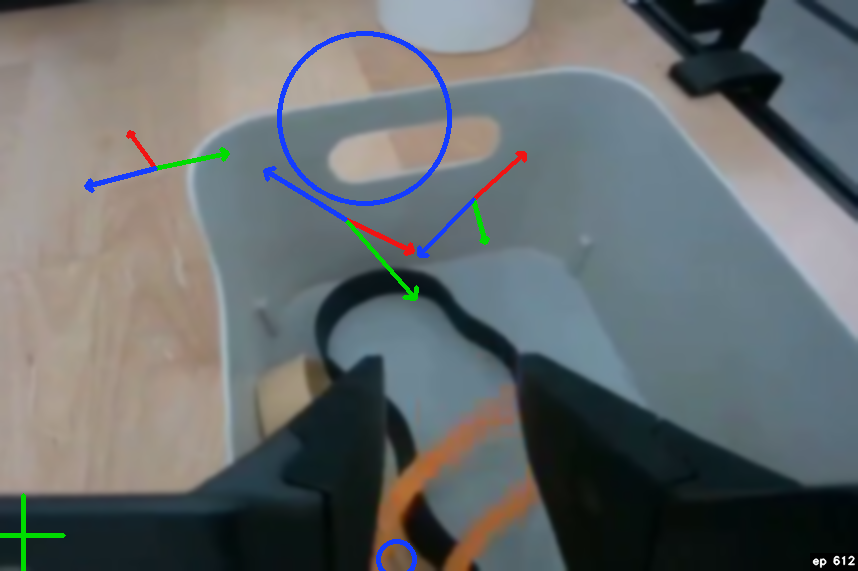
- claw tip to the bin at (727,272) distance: 8.8 centimeters
